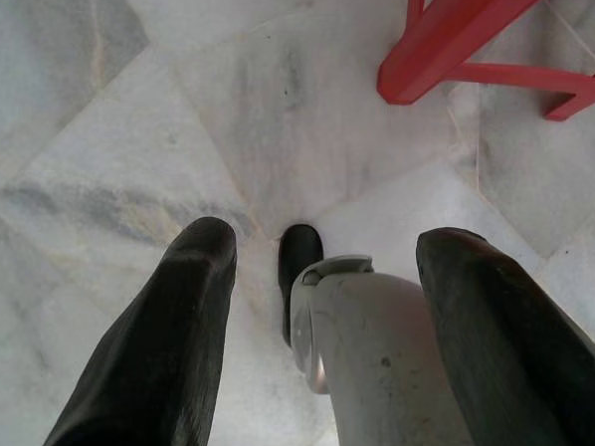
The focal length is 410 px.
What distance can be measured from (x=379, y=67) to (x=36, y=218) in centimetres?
59.4

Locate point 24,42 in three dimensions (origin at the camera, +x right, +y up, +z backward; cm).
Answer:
(-42.4, 28.1, -62.1)

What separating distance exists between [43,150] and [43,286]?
211 mm

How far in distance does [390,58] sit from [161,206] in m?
0.42

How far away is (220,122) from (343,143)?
0.20 metres

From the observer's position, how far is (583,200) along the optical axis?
67.9 centimetres

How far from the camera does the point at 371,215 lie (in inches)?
25.74

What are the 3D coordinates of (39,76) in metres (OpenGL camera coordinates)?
(-0.402, 0.229, -0.622)

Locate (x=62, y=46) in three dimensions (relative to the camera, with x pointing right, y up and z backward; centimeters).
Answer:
(-36.7, 27.6, -62.3)

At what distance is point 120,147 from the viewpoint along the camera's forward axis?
2.067 ft

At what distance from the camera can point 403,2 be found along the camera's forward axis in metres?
0.65

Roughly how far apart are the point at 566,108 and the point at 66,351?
0.88 m

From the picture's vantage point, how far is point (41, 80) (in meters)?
0.62

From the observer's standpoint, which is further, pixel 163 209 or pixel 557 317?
pixel 163 209

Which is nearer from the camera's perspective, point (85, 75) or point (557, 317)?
point (557, 317)

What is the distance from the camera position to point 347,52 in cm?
64.4

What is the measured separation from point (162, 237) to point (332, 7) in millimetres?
457

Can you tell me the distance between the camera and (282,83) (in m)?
0.64

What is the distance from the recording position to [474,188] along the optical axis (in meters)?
0.67

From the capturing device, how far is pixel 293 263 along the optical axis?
617 millimetres
